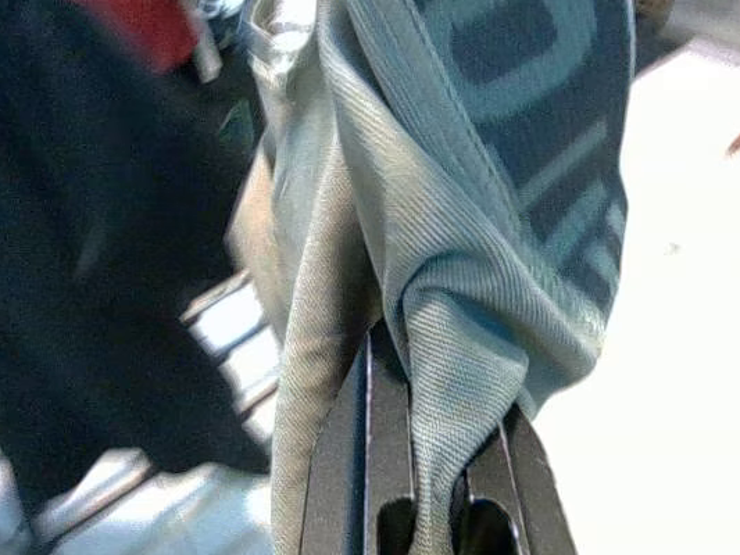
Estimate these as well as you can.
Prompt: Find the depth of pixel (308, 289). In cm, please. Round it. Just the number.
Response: 10

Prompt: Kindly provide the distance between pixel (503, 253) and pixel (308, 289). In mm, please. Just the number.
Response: 35

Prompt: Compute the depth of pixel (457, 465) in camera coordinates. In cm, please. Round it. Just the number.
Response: 7

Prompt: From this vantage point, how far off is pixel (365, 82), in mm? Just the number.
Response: 85

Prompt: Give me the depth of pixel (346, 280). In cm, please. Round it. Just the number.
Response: 10

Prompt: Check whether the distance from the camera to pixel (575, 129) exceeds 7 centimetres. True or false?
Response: True

